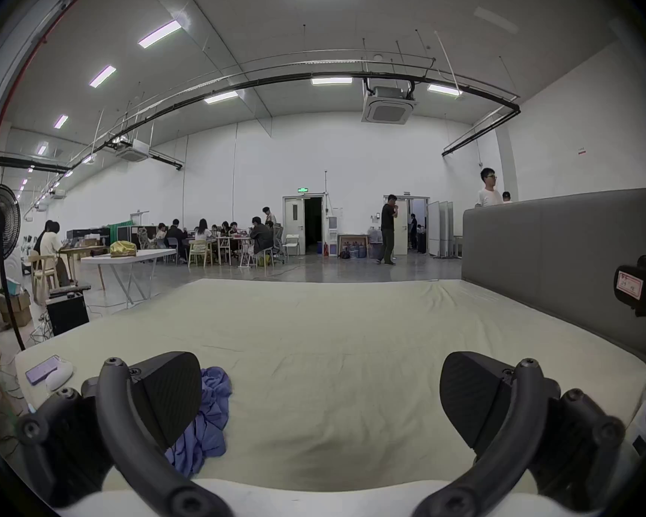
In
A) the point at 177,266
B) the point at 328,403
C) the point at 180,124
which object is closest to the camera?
the point at 328,403

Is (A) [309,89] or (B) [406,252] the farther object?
(B) [406,252]

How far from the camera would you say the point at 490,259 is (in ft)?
3.369

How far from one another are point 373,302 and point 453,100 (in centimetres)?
791.6

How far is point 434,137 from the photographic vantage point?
21.389 ft

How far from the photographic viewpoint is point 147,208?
7.373m

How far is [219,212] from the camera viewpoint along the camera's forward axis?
7.296 metres

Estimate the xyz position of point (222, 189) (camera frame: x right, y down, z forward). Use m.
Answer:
(-3.799, -2.570, 7.184)

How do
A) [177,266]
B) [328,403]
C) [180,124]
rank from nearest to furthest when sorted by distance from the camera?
[328,403]
[177,266]
[180,124]

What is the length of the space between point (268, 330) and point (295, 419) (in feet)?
1.406

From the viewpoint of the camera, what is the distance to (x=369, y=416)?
33.6 centimetres

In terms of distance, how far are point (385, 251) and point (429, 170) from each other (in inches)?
156.81

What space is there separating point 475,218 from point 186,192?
9.262m

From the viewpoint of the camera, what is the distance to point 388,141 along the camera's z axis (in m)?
6.685

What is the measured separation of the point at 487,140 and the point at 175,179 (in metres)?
12.711

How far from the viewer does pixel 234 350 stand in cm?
57.4

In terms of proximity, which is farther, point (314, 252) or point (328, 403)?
point (314, 252)

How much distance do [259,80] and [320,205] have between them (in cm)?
469.4

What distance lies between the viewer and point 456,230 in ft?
22.573

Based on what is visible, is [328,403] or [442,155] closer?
[328,403]

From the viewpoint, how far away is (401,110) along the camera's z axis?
342.8cm

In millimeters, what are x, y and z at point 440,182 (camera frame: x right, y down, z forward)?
(4333, -2760, 6770)

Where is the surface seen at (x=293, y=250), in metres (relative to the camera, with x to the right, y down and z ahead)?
(-1.035, -0.263, 7.312)
